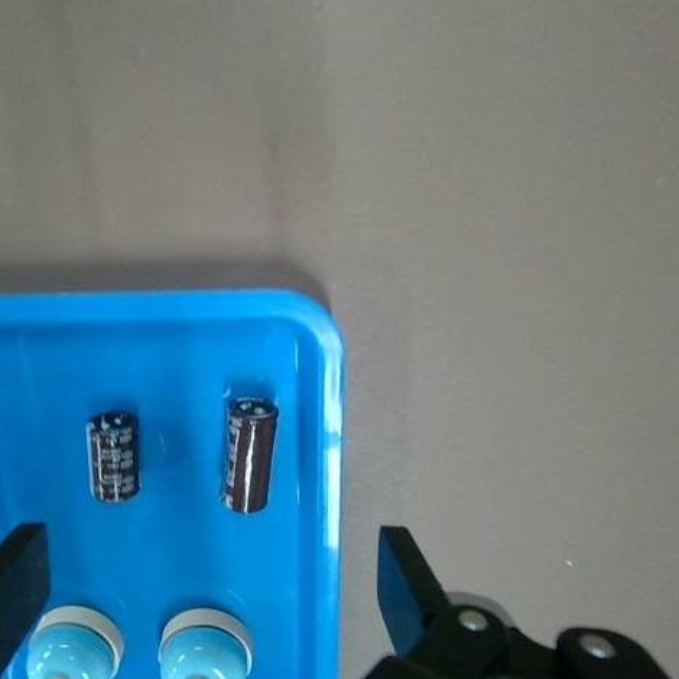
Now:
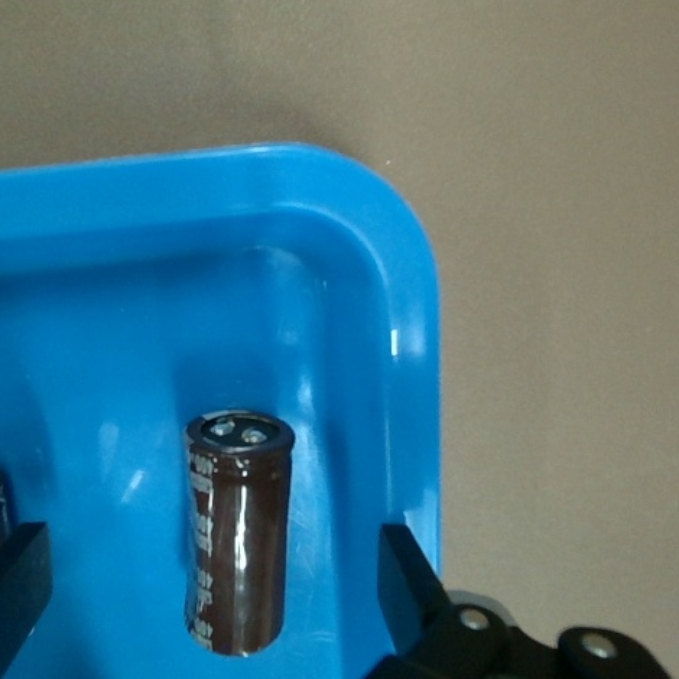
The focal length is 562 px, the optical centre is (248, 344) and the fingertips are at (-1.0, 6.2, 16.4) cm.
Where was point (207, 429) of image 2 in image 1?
[238, 406]
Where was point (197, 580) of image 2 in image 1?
[227, 475]
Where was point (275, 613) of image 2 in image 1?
[264, 494]
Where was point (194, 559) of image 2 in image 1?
[227, 465]
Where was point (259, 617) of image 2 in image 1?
[256, 496]
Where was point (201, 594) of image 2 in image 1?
[229, 482]
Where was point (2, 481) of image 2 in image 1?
[138, 422]
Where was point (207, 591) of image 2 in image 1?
[232, 480]
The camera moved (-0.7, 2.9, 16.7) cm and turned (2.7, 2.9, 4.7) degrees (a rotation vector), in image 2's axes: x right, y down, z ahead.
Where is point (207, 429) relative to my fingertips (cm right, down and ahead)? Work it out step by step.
In image 1: (238, 406)
Lens distortion: small
Corrected for the turn = (238, 406) rotated by (-2.7, -2.9, -4.7) degrees = (216, 435)
Shift in x = 216 - 207 = 9 px, too small to triangulate
Estimated depth: about 14.9 cm
Right of the camera = (x - centre x) * depth / focal length = (207 - 248) * 14.9 / 562 = -1.1 cm
Down from the camera = (y - centre y) * depth / focal length = (429 - 344) * 14.9 / 562 = 2.3 cm
Offset = (right, down, depth) - fingertips = (-1.1, 2.3, 14.9) - (-1.0, 6.2, 16.4) = (-0.1, -3.9, -1.5) cm
Between the fingers? no
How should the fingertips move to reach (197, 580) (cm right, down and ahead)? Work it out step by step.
In image 1: (227, 475)
Lens distortion: small
Corrected for the turn = (227, 475) rotated by (-2.7, -2.9, -4.7) degrees = (210, 506)
Shift in y = 506 - 580 = -74 px
Pixels from centre = 506 - 344 = 162 px
Depth = (focal length * move down - pixels from centre * move ahead) / shift = (562 * 2.9 - 162 * 16.7) / (-74) = (1629.8 - 2705.4) / (-74) = -1075.6 / (-74) = 14.5 cm
Right of the camera = (x - centre x) * depth / focal length = (197 - 248) * 14.5 / 562 = -1.3 cm
Down from the camera = (y - centre y) * depth / focal length = (580 - 344) * 14.5 / 562 = 6.1 cm
Offset = (right, down, depth) - fingertips = (-1.3, 6.1, 14.5) - (-1.0, 6.2, 16.4) = (-0.3, -0.1, -1.9) cm
Between the fingers? yes
